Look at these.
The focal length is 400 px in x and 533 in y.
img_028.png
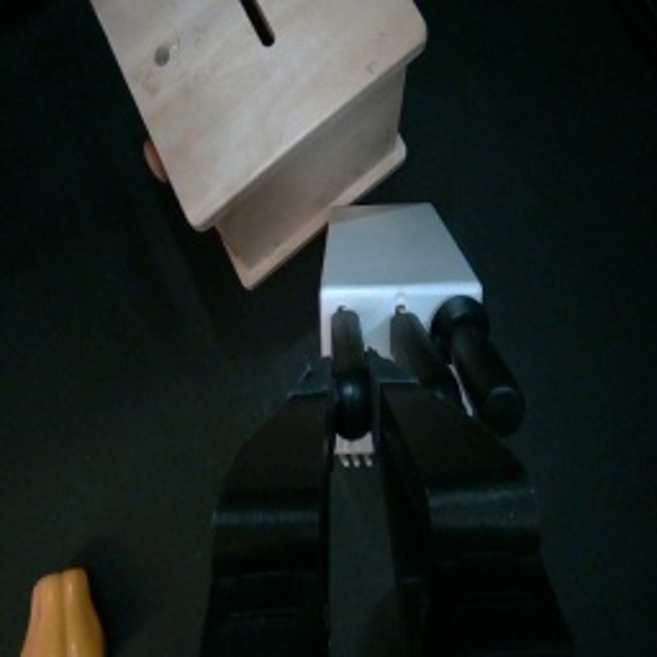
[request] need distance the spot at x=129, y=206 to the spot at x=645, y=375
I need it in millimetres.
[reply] 421
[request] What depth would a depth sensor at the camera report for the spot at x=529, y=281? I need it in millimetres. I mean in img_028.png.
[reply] 310
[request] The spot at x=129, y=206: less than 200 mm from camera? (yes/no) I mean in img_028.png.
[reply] no
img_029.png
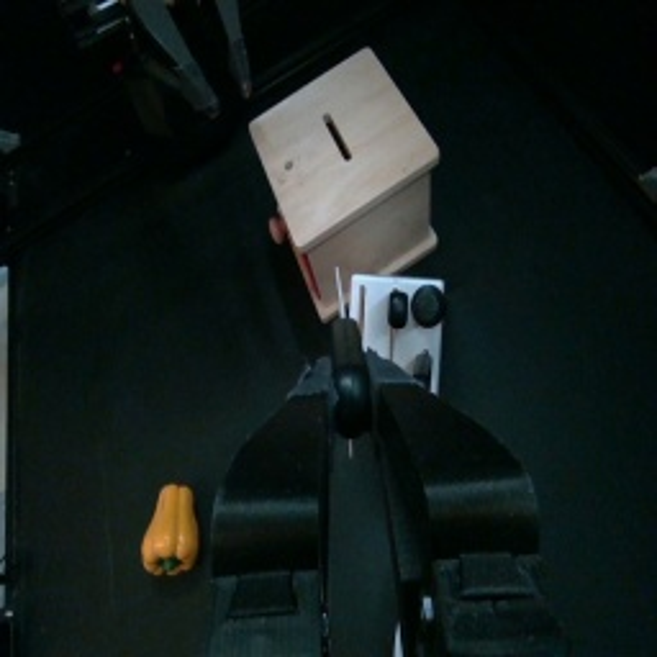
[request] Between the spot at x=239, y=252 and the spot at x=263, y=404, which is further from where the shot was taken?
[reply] spot at x=239, y=252
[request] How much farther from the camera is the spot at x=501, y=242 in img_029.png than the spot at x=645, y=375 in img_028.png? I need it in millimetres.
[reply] 162
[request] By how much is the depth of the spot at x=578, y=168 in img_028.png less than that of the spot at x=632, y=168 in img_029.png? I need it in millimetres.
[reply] 119
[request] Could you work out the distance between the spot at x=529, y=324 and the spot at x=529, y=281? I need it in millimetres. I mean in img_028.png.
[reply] 26
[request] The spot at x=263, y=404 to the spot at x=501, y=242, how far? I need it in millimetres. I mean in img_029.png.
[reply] 299
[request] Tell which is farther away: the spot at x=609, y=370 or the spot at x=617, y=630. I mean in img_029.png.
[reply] spot at x=609, y=370
